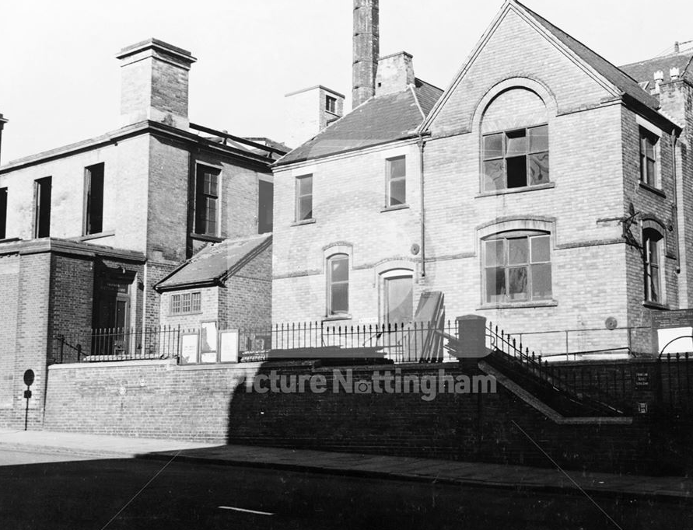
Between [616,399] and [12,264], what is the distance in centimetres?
1801

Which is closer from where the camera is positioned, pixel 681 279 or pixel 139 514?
pixel 139 514

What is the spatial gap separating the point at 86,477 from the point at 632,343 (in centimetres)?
1312

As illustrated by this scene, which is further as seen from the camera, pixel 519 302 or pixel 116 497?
pixel 519 302

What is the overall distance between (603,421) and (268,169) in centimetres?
2175

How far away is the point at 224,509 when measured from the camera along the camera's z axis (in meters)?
9.99

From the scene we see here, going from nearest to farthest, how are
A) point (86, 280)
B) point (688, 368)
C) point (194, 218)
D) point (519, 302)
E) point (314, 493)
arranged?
1. point (314, 493)
2. point (688, 368)
3. point (519, 302)
4. point (86, 280)
5. point (194, 218)

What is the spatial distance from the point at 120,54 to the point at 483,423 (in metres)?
21.0

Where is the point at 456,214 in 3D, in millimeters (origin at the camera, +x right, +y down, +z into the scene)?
(3132, -1444, 22297)

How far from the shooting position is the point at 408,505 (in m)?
10.6

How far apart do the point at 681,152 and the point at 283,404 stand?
1405 centimetres

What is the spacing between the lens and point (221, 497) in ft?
36.1

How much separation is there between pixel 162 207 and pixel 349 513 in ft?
65.7

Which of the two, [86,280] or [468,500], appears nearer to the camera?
[468,500]

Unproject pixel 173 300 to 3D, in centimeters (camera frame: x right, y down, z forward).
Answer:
(-597, 122, 2727)

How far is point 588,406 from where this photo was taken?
1587cm

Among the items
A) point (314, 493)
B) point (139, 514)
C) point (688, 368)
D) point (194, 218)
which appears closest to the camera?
point (139, 514)

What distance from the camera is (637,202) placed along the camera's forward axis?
2049cm

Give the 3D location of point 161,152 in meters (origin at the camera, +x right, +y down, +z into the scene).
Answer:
(-6.60, -4.01, 28.25)

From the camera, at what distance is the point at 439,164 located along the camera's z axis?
22.9 meters

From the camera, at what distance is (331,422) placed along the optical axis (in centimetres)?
1774

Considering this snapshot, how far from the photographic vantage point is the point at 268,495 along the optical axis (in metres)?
11.4

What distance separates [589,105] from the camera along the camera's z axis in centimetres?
2039
